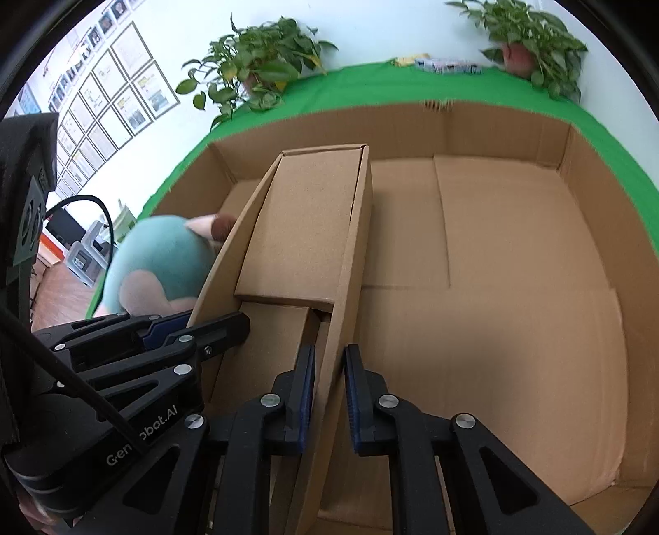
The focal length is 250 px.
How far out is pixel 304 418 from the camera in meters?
0.069

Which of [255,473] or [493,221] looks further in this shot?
[493,221]

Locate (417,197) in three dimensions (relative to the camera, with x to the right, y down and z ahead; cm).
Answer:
(8.6, -8.6, 23.1)

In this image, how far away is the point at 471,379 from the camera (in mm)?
138

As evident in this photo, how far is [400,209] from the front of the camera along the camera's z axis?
0.750 ft

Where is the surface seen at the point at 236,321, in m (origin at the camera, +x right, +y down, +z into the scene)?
(-0.054, 0.022, 0.136)

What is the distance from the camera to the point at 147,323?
11.8 cm

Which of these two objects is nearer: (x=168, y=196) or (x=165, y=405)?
(x=165, y=405)

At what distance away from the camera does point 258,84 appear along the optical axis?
0.656m

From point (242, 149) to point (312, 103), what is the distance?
0.408 metres

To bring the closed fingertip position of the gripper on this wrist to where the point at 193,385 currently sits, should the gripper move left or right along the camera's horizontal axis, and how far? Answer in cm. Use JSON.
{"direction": "left", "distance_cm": 5.2}

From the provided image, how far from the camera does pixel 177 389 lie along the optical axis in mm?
70

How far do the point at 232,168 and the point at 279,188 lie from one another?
0.618ft

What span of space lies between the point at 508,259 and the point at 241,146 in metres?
0.339

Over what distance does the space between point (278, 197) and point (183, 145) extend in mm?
1650

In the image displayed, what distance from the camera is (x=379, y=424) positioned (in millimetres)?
67

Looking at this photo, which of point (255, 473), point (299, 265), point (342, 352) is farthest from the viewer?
point (299, 265)

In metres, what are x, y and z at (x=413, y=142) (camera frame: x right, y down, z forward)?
(0.096, -0.165, 0.249)

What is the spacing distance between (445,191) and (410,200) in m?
0.040

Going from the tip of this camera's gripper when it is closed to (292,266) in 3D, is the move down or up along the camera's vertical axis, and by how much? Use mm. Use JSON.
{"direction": "up", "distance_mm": 47}

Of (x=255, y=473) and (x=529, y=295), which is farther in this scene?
(x=529, y=295)

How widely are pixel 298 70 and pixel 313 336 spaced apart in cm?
104.4

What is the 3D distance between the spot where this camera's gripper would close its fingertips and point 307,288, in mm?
41

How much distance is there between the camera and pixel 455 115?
8.09 inches

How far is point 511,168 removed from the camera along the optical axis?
0.217 m

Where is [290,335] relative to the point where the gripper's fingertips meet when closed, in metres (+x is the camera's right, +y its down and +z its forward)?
(-0.024, -0.007, 0.011)

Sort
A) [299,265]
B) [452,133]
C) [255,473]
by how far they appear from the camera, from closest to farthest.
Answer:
1. [255,473]
2. [299,265]
3. [452,133]
